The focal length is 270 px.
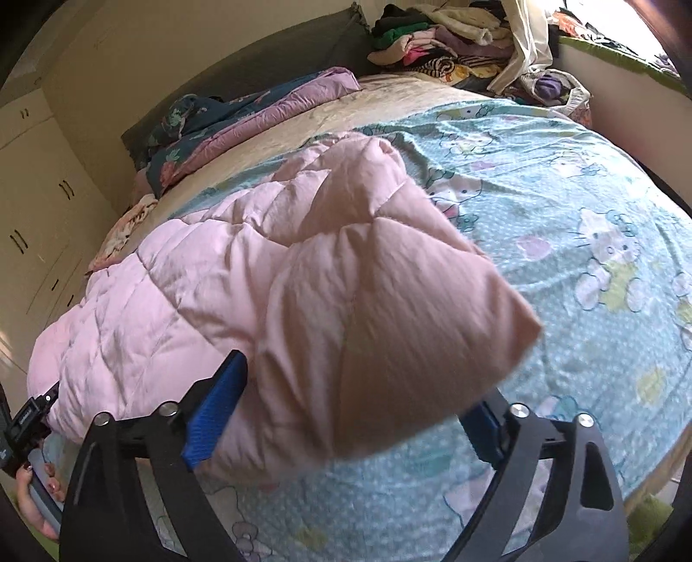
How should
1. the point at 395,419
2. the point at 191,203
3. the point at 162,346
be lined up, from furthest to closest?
the point at 191,203, the point at 162,346, the point at 395,419

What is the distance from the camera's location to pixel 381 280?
8.0 cm

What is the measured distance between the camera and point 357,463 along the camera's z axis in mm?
136

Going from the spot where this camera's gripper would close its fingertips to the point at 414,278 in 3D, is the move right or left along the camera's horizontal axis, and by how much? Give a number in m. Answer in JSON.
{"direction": "right", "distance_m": 0.020}

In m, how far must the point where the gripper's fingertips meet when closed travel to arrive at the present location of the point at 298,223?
0.081

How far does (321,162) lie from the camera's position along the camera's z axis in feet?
0.653

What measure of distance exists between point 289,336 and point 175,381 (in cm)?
7.6

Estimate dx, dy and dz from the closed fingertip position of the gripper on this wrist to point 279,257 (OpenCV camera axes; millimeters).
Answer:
(-37, -51, 16)

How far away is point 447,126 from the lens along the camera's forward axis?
0.375m

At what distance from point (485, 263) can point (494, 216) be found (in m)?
0.169

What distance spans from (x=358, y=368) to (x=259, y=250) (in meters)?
0.104

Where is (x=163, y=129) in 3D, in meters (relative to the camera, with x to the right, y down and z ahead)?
(-1.053, -0.895, 1.080)

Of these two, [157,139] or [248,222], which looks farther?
[157,139]

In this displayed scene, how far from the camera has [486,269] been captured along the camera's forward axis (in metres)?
0.074

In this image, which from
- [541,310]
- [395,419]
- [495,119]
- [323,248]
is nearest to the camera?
[395,419]

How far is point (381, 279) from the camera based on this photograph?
0.262ft

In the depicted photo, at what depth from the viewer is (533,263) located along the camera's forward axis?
0.536ft

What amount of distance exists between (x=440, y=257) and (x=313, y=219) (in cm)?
7.6

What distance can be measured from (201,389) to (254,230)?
111mm

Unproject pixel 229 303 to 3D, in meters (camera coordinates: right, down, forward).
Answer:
(-0.062, 0.011, 0.134)

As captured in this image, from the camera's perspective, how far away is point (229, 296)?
0.136m

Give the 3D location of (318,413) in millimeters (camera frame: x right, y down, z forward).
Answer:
(-9, 43, 79)

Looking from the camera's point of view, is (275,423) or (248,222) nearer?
(275,423)

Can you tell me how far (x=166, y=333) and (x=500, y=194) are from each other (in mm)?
306

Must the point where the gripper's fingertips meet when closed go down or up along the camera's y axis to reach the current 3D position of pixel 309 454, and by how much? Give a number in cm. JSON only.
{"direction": "down", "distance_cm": 2.4}

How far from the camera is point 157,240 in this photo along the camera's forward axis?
0.232m

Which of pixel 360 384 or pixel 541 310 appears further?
pixel 541 310
